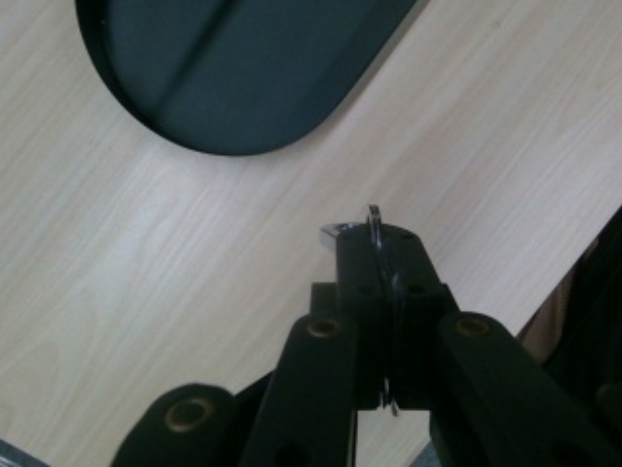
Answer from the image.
The estimated depth of pixel (32, 446) from the camera is 0.287 metres.
The camera is separated from pixel (315, 84) by 0.262 metres.
From the lens, pixel (263, 35) is about 0.255 metres away.
